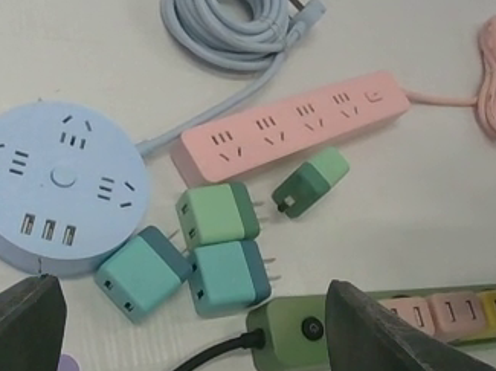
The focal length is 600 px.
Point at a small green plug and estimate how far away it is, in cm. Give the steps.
Pixel: (310, 185)
Edge pixels: (281, 211), (340, 152)
Size in pixels = sqrt((340 - 281)^2 + (211 - 152)^2) = 83 px
Physical size: about 6.3 cm
Distance from the camera = focal length * physical size / size in pixels = 600 * 6.3 / 83 = 45.5 cm
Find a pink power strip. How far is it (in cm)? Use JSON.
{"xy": [295, 130], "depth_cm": 45.3}
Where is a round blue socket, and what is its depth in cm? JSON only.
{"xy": [55, 185], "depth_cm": 35.5}
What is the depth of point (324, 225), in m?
0.46
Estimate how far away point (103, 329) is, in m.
0.36
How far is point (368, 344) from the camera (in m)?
0.10
